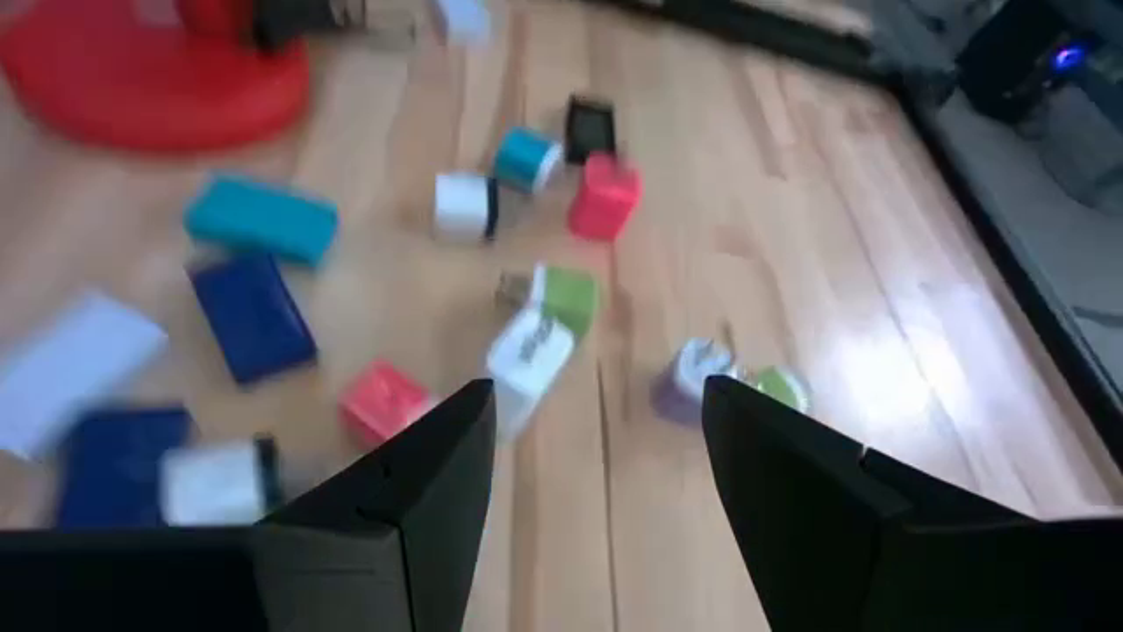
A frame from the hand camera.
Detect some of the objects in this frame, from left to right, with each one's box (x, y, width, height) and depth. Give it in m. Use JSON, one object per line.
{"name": "red round base", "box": [0, 0, 309, 153], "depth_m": 0.290}
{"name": "white card", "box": [0, 291, 167, 169], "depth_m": 0.224}
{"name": "dark blue block", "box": [56, 407, 135, 123], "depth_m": 0.200}
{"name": "teal block", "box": [184, 174, 155, 93], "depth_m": 0.276}
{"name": "dark blue block", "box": [191, 255, 127, 129], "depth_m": 0.244}
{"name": "pink block", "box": [340, 360, 95, 88], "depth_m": 0.229}
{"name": "white and black block", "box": [433, 172, 67, 70], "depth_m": 0.306}
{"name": "blue cylinder", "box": [493, 126, 69, 67], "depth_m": 0.343}
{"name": "black block", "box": [565, 95, 51, 70], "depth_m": 0.403}
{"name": "pink block", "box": [569, 153, 73, 88], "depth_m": 0.328}
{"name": "purple and white block", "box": [651, 339, 93, 86], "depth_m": 0.278}

